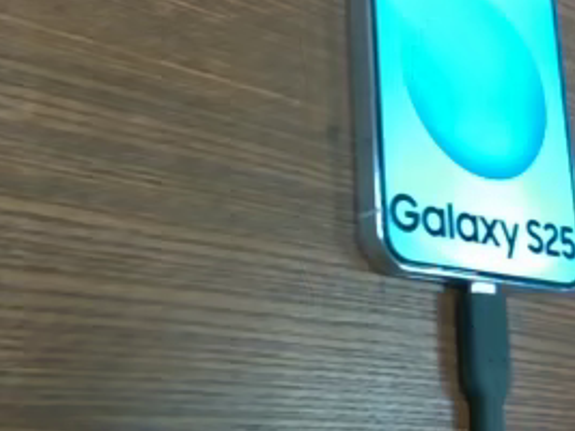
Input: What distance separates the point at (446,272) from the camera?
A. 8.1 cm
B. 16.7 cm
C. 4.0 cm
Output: B
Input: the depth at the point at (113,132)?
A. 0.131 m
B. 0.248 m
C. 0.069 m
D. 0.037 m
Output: A
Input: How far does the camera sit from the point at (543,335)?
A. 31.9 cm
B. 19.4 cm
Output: B
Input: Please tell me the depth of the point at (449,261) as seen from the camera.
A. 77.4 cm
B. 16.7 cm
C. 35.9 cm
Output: B
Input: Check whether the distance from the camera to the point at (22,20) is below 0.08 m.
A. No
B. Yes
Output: A
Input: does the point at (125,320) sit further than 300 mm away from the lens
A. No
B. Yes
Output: A
